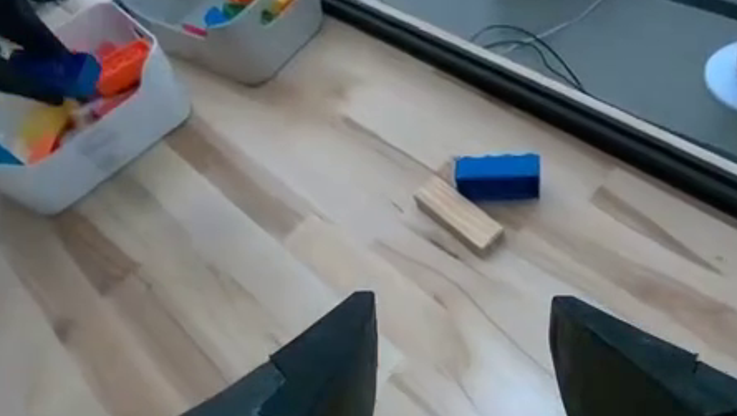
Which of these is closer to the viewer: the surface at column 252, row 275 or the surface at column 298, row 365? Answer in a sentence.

Between the surface at column 298, row 365 and the surface at column 252, row 275, the nearer to the camera turns out to be the surface at column 298, row 365.

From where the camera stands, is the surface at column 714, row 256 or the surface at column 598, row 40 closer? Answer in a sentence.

Between the surface at column 714, row 256 and the surface at column 598, row 40, the one that comes first in depth is the surface at column 714, row 256.

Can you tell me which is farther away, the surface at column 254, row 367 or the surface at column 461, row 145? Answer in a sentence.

Between the surface at column 254, row 367 and the surface at column 461, row 145, the one lying at greater depth is the surface at column 461, row 145.

